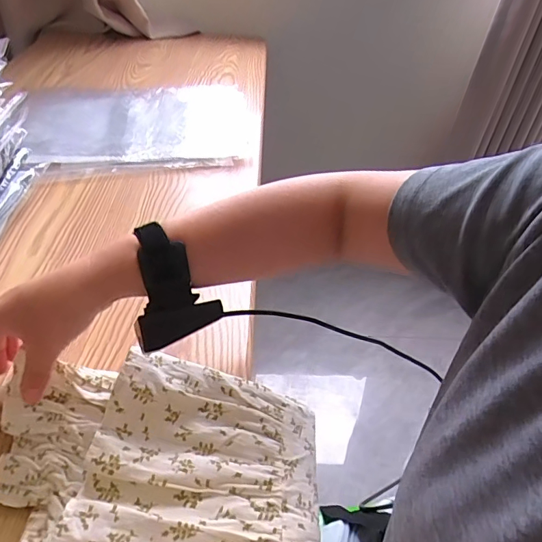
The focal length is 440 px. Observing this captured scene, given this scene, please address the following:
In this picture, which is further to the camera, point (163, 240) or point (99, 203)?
point (99, 203)

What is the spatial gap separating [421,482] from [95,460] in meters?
0.22

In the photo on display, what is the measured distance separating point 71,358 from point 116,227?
0.680ft

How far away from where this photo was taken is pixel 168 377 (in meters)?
0.37

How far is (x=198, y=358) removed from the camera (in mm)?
439

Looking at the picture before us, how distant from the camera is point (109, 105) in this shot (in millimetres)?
833

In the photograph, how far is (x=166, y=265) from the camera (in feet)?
1.08

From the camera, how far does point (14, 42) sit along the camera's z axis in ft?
3.88

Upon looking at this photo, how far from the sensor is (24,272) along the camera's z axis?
1.688ft

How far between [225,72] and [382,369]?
0.92m

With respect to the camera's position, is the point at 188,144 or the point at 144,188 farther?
the point at 188,144

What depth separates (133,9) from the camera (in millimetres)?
1135

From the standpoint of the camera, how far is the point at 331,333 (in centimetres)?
137.2

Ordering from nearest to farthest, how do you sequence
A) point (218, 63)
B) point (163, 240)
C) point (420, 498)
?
1. point (420, 498)
2. point (163, 240)
3. point (218, 63)

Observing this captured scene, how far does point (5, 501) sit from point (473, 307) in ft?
1.21

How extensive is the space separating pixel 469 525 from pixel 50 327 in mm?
294

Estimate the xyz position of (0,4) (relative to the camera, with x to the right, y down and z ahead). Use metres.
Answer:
(-0.695, -0.684, 1.119)

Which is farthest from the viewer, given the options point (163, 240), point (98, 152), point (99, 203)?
point (98, 152)

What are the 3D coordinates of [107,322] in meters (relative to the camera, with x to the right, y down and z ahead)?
(-0.169, 0.054, 0.452)

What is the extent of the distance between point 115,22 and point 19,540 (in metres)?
1.19

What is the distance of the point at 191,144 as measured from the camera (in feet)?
2.42

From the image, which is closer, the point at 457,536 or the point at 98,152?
the point at 457,536

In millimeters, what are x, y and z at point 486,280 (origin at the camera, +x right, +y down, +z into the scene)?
(133, 6, 268)
